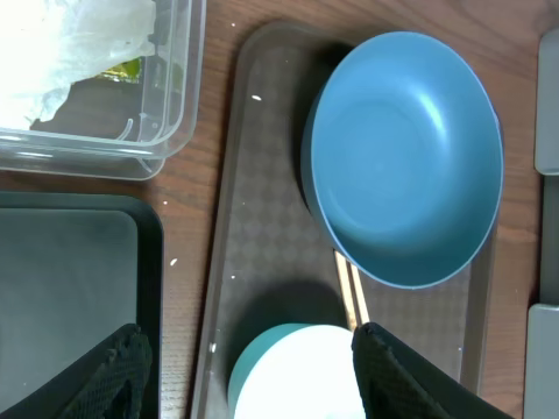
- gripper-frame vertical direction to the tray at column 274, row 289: down
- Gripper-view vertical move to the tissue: up
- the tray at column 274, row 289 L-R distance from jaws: right 2.2 cm
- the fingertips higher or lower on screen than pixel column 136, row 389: higher
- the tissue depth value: 19.0 cm
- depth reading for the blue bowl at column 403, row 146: 35.2 cm
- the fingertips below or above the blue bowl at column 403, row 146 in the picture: below
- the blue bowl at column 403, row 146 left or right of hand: right
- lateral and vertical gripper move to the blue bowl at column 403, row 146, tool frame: right 14.6 cm / down 2.9 cm
